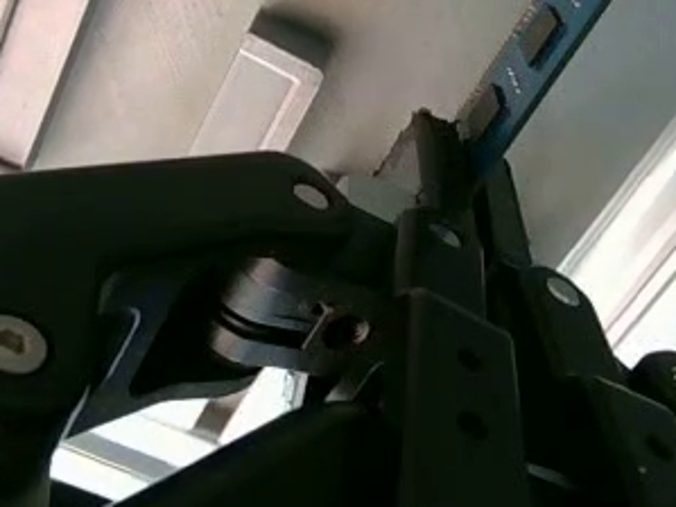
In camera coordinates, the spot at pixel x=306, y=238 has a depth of 11.2 centimetres.
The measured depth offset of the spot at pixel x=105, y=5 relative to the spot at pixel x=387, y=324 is 8.5 centimetres.
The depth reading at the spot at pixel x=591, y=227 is 21.5 centimetres.
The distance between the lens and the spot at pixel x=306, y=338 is 11.7 centimetres.
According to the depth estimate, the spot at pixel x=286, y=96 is 18.4 centimetres from the camera.
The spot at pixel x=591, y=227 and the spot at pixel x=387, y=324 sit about 12.7 centimetres from each other.
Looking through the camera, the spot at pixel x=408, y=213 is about 12.9 centimetres away.
